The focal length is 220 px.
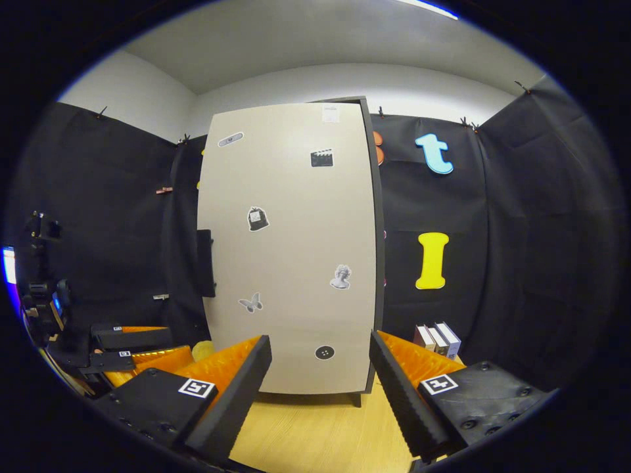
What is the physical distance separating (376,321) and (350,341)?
0.202 ft

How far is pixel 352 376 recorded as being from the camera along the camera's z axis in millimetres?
324

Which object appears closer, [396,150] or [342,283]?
[342,283]

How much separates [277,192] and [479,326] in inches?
42.61

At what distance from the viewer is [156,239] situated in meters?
0.929

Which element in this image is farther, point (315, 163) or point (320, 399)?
point (320, 399)

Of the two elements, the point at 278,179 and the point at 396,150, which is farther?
the point at 396,150

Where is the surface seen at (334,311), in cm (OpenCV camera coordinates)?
(3.2, 14.1, 33.1)

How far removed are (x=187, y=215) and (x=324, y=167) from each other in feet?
3.116

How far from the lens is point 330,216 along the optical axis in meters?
0.338

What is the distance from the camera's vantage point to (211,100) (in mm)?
1114

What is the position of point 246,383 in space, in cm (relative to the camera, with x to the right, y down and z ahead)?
(-3.7, 9.0, 8.4)

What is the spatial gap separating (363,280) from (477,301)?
85.8 centimetres

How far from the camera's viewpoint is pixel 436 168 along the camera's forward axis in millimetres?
805

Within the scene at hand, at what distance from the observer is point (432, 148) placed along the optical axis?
80.8cm

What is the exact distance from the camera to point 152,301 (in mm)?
841

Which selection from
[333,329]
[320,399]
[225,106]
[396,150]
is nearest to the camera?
[333,329]

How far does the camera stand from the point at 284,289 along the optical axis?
337 mm

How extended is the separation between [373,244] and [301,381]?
33.4cm

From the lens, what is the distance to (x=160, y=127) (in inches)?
39.26

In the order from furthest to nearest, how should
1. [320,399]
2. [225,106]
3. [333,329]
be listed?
[225,106] > [320,399] > [333,329]

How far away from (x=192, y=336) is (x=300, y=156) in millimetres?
1185

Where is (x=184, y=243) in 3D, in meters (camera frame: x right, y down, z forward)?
(-0.704, 0.038, 0.980)
